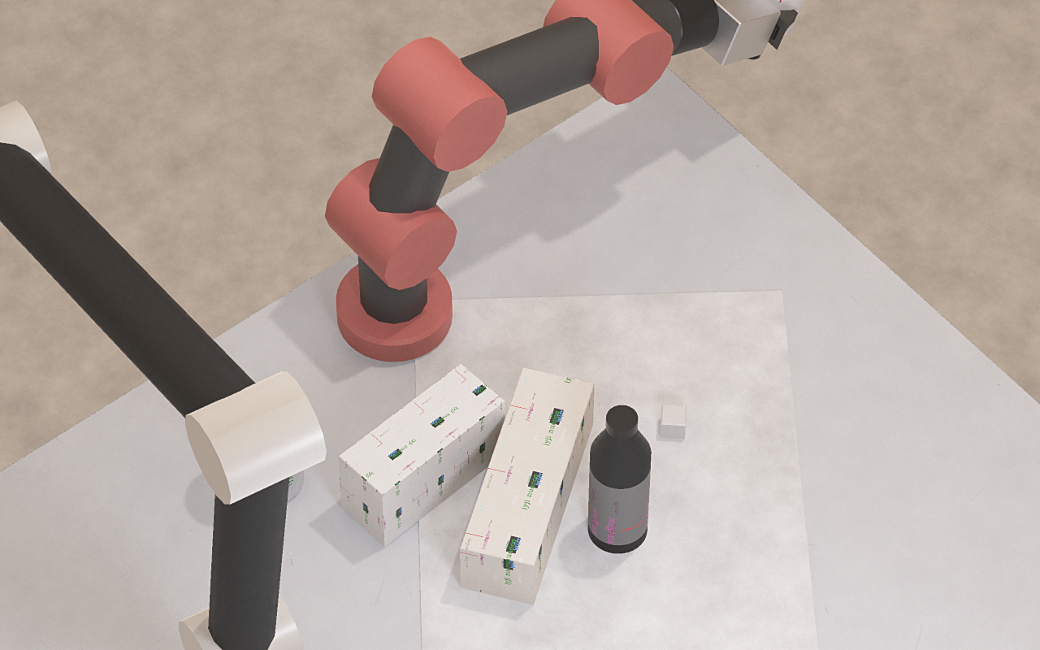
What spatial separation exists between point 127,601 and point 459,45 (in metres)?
1.81

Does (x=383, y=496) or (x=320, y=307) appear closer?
(x=383, y=496)

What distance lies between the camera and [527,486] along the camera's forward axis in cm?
350.0

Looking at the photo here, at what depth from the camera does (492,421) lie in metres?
3.54

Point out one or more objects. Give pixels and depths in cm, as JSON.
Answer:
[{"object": "bottle", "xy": [619, 483], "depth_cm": 344.2}]

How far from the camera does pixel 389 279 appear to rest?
11.672 ft

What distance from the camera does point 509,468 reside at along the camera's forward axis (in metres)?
3.51

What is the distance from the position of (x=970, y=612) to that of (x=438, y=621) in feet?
1.66

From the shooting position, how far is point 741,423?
11.908ft

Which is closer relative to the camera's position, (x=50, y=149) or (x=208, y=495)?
(x=208, y=495)

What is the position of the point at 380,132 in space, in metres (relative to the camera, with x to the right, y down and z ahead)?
(-0.192, -0.265, 5.066)

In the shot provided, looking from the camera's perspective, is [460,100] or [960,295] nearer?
[460,100]

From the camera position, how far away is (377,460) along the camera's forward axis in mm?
3494

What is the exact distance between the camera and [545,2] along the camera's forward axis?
205.19 inches

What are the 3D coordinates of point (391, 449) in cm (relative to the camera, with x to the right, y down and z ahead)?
(-12.3, 11.9, 350.1)

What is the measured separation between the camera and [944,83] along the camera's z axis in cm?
512.2

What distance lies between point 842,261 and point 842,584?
0.39 meters

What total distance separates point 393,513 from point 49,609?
34.0 centimetres
